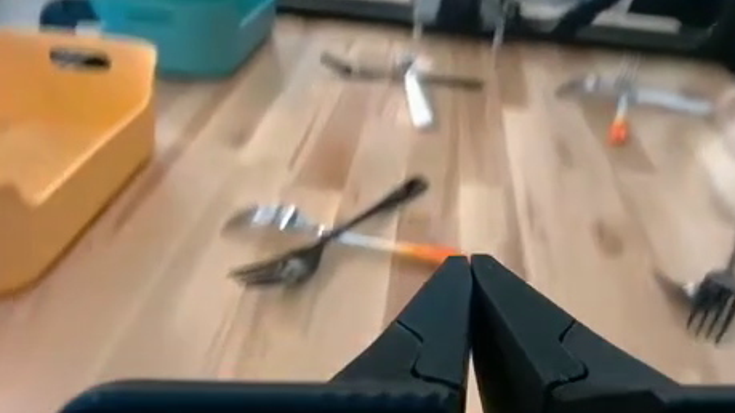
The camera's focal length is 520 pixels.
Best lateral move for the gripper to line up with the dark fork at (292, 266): left.
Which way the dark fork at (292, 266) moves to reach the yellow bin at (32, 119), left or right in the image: left.
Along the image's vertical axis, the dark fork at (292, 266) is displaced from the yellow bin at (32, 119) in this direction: down.
